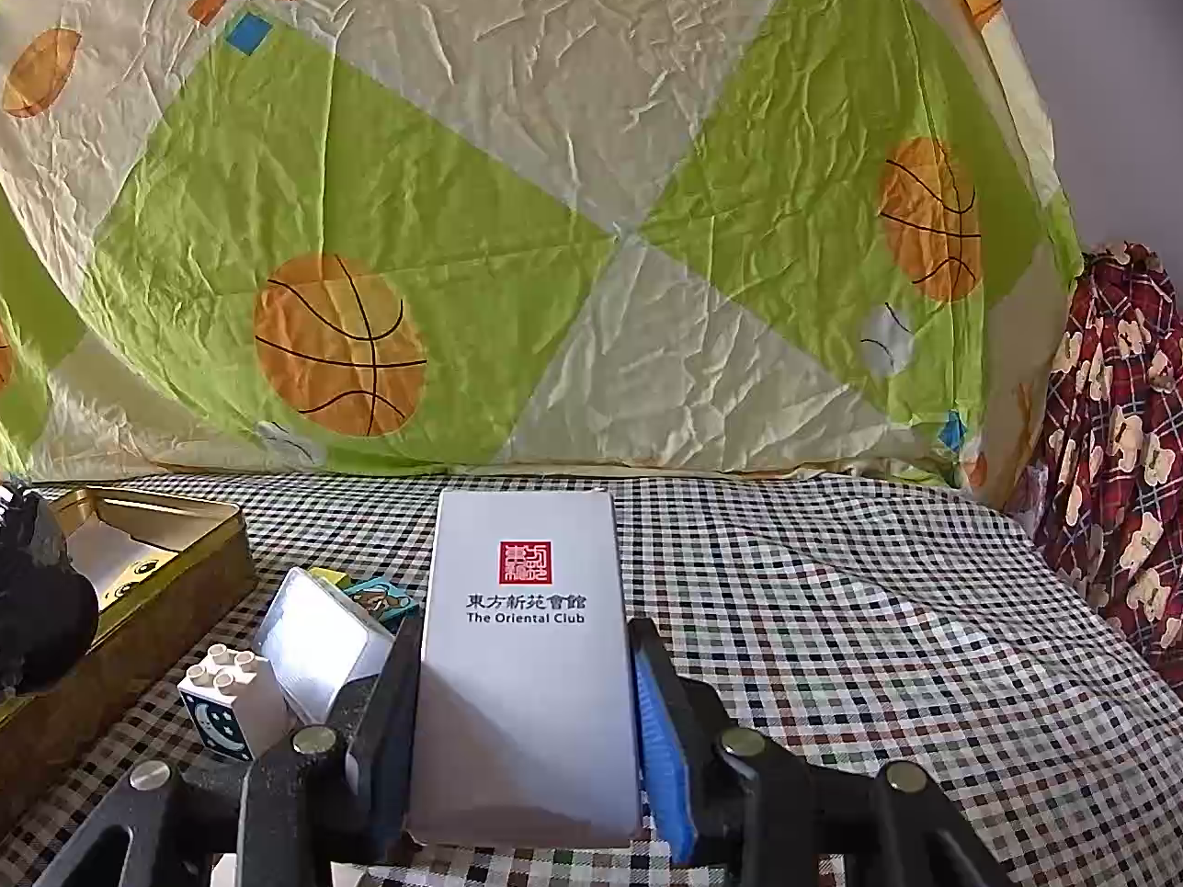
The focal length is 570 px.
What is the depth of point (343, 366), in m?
0.447
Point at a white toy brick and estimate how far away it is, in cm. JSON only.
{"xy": [233, 698], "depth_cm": 18.6}
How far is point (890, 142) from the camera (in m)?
0.360
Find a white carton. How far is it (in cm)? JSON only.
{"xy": [525, 719], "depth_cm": 9.6}
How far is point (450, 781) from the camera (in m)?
0.089
